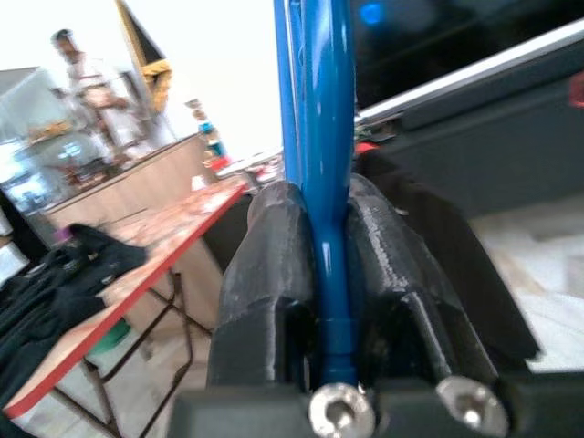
Range to the spot at (391,210)? Answer: 7.7 centimeters
From the camera, how far is the spot at (318,273)? Answer: 7.2 centimeters
Which of the spot at (59,268) and the spot at (156,233) is at the greater distance from the camera? Answer: The spot at (156,233)
Kindly provide the distance between the spot at (318,273) and the spot at (59,268). Answer: 81.1 centimeters
Distance of the spot at (152,256) from the lens? Answer: 76.8 centimeters
Could you estimate how far the spot at (201,203) is from the camera? Answer: 95.5 centimeters
From where this photo was taken, how far away is the spot at (363,196)? Answer: 8.0 centimeters
What is the distance between the spot at (201,203) and the spot at (156,233), measured point to point? Answer: 13.3 centimeters
